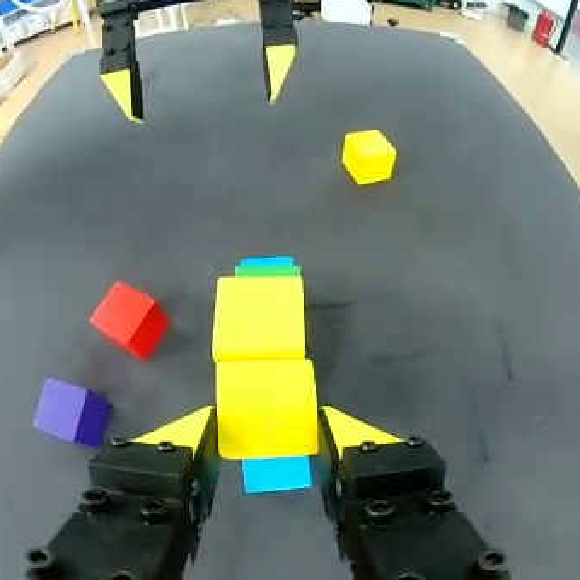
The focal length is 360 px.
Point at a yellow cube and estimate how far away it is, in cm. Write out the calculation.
Pixel: (268, 405)
Opposite edges: (217, 411), (316, 406)
Size in the image = sqrt((316 - 217)**2 + (411 - 406)**2) = 99 px
Physical size ~ 2.9 cm
Depth = focal length * physical size / size in the image = 360 * 2.9 / 99 = 10.5 cm
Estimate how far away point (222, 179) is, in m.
0.277
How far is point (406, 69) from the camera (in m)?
0.384
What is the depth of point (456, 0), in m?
2.836
